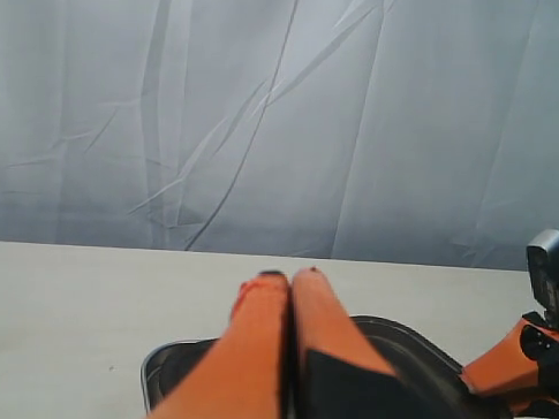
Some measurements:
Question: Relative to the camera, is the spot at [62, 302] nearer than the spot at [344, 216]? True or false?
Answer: True

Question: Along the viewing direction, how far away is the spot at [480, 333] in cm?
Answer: The spot at [480, 333] sits about 70.6cm away.

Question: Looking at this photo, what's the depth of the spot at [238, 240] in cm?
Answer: Estimated at 87.1cm.

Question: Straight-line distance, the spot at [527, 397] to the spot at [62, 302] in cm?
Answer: They're about 42.8cm apart.

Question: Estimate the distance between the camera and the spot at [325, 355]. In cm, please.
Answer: It's roughly 8.4cm from the lens.

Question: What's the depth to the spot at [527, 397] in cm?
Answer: Approximately 42.9cm.

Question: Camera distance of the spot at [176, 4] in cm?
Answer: Its depth is about 71.2cm.

